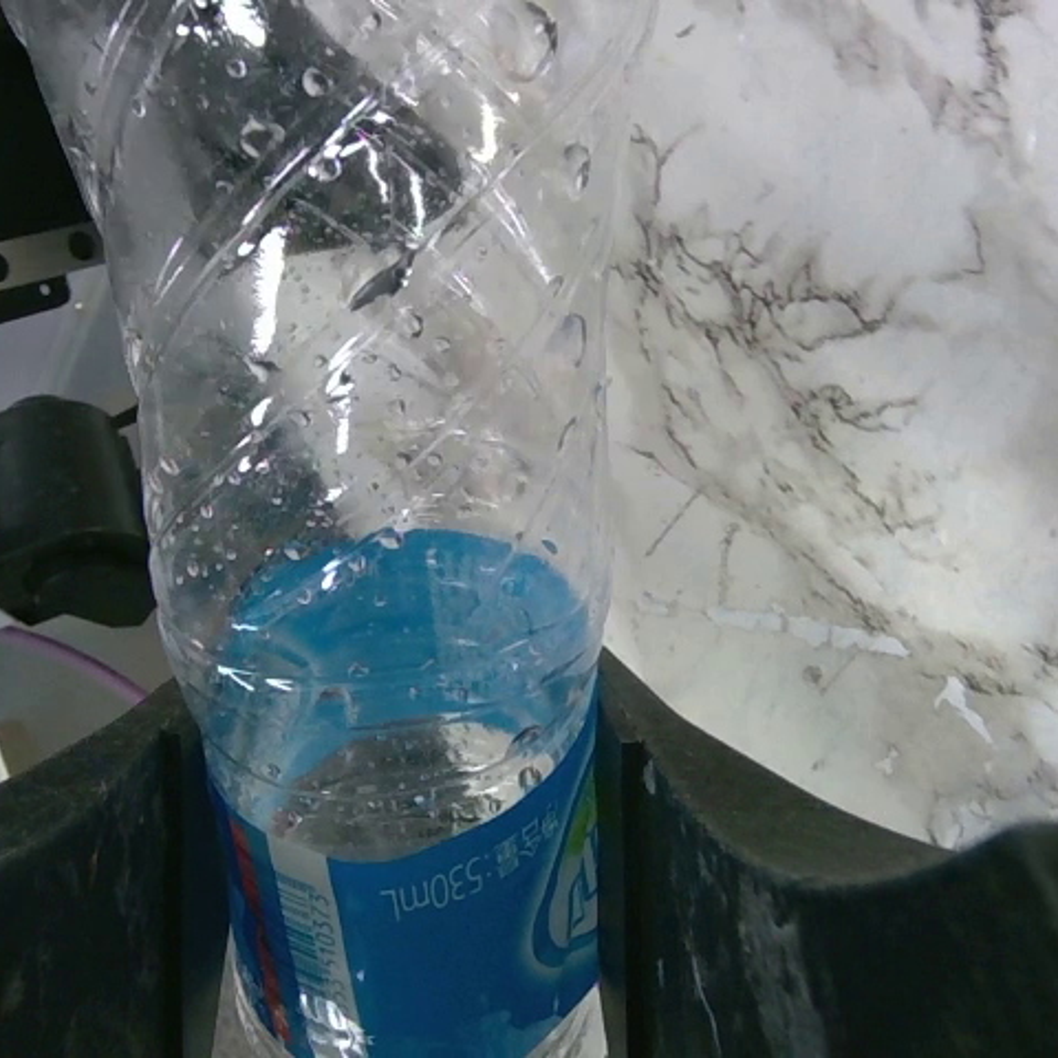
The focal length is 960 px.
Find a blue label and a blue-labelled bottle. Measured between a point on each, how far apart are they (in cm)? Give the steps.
Blue label: at (415, 957), depth ~ 9.9 cm
Blue-labelled bottle: at (402, 618), depth ~ 9.8 cm
Difference in the image plane ~ 3.5 cm
Depth difference = 9.9 - 9.8 = 0.1 cm
Distance = sqrt(difference in the image plane**2 + depth difference**2) = sqrt(3.5**2 + 0.1**2) = 3.5 cm
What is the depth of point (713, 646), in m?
0.299
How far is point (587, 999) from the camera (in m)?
0.113
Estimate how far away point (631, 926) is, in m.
0.100
